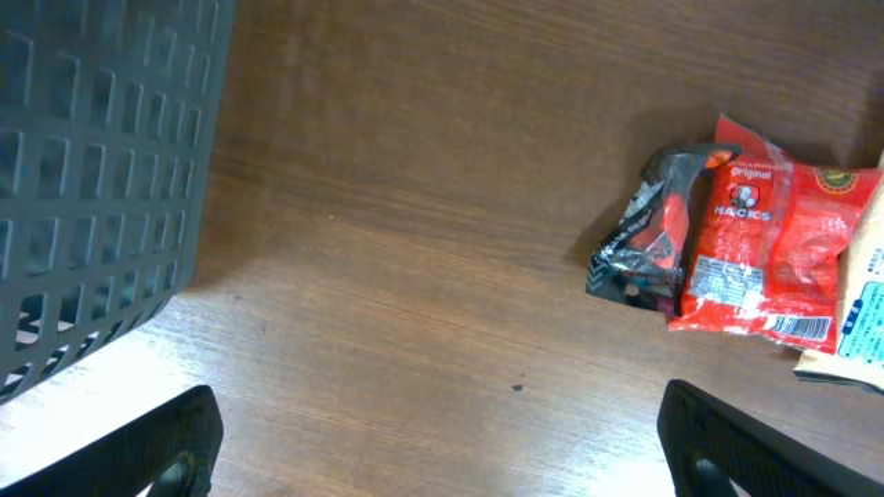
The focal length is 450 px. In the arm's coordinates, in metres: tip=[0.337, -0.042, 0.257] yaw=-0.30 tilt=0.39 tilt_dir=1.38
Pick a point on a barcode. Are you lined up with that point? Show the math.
Barcode: pixel (808, 329)
Where the gripper would land: (456, 269)
Gap right in the image ≈ 0.257 m
Gap up in the image ≈ -0.035 m
Image right, in the arm's axes = (cos(yaw), sin(yaw)) = (cos(-0.30), sin(-0.30)) = (0.955, -0.296)
Image up, in the arm's axes = (-sin(yaw), cos(yaw)) = (0.296, 0.955)
Move = gap right × image right + gap up × image up = 0.257 × (0.955, -0.296) + (-0.035) × (0.296, 0.955) = (0.235, -0.109) m
New position = tip + move = (0.337, -0.042) + (0.235, -0.109) = (0.572, -0.151) m
Length of the move = √(0.235² + (-0.109)²) = 0.259 m
Lined up (within 0.02 m)? 0.259 ≥ 0.02, so no
